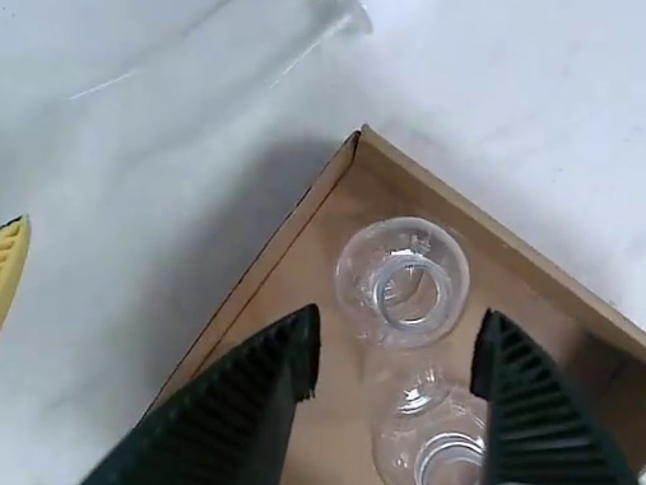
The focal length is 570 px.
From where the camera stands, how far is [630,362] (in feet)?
0.804

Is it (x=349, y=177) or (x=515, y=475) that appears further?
(x=349, y=177)

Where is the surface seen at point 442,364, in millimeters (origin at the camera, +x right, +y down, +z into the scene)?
(54, 55, 255)

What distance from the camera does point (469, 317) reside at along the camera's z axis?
255 mm

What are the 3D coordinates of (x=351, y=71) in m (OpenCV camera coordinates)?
(0.013, -0.076, 0.261)

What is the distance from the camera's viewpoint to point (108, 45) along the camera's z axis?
265 millimetres

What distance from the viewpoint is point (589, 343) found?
25.3 centimetres

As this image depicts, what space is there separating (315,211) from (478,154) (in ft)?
0.257

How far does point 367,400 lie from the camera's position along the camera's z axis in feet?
0.839

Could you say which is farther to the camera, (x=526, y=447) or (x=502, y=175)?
(x=502, y=175)

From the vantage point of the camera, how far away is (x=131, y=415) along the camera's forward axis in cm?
26.2

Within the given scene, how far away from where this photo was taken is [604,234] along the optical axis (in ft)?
0.840

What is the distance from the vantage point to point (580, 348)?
0.253 m

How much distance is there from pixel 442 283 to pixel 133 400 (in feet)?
0.490

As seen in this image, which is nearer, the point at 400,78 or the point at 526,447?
the point at 526,447

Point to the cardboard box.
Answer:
(298, 246)

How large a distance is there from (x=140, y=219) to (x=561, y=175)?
0.191m

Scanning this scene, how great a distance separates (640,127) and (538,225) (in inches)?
2.53
